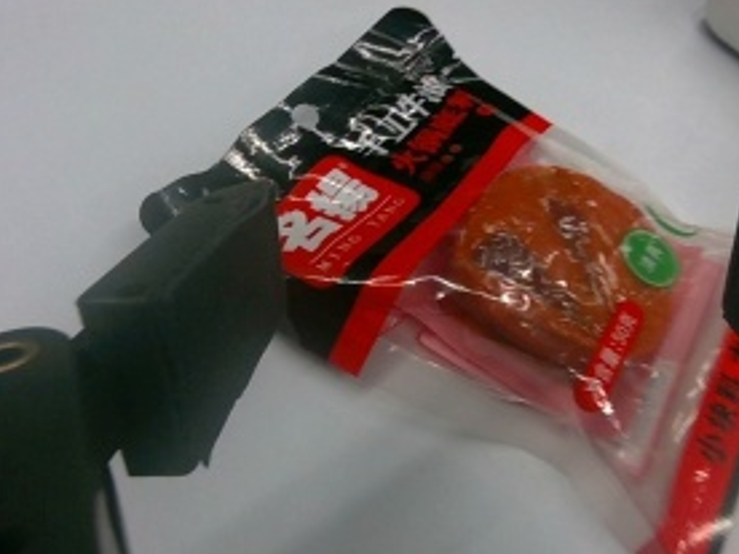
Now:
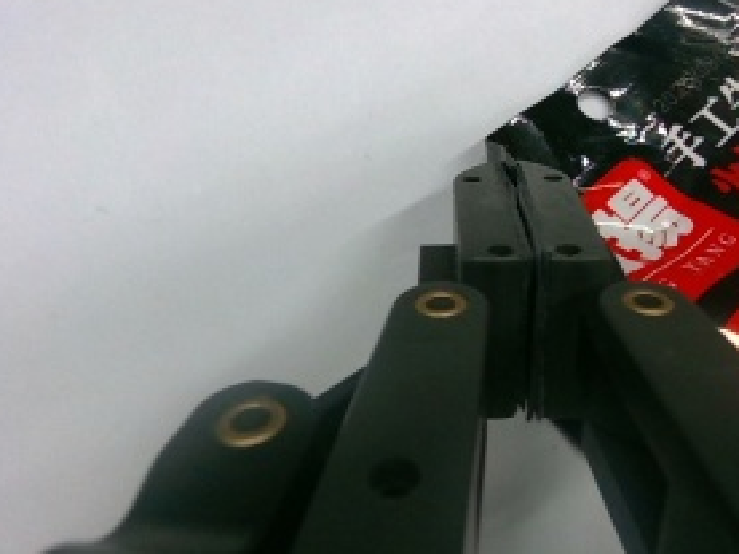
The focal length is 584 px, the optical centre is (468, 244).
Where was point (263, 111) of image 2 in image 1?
hidden
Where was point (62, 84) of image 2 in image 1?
[36, 203]
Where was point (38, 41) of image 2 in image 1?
[17, 170]
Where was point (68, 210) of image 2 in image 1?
[40, 298]
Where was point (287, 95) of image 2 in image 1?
hidden
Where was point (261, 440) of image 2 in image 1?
on the gripper
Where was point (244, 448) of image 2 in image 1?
on the gripper
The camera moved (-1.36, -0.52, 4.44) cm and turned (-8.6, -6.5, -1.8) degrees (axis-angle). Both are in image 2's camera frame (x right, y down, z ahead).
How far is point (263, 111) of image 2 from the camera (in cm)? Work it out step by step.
In image 1: hidden, so can't triangulate
Depth by eye: about 12.0 cm
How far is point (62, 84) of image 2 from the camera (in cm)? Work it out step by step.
In image 1: (36, 203)
Lens distortion: small
Without the rotation = (36, 203) rotated by (8.6, 6.5, 1.8) degrees = (125, 108)
Parallax in x = 125 - 62 = 63 px
Pixels from centre = 125 - 468 = -343 px
Depth = (focal length * move right - pixels from centre * move ahead) / parallax = (584 * (-1.36) - (-343) * 4.44) / 63 = (-794.24 - (-1522.92)) / 63 = 728.68 / 63 = 11.6 cm
